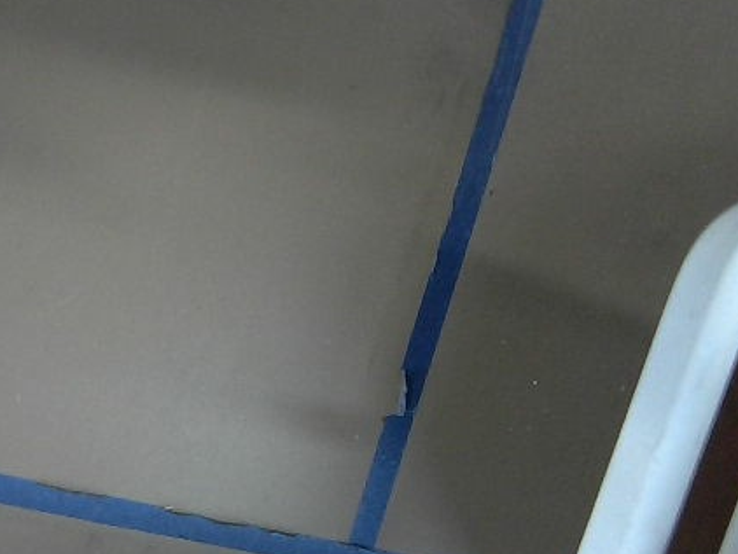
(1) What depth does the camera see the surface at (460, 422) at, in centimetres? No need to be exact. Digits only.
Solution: 29
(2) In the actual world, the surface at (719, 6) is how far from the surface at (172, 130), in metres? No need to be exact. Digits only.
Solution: 0.19
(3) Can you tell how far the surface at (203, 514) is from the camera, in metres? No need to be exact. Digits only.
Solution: 0.27
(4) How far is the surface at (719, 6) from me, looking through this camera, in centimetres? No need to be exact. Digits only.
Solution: 28
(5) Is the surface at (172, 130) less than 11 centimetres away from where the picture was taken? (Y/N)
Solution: N
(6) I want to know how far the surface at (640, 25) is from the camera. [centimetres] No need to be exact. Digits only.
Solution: 28
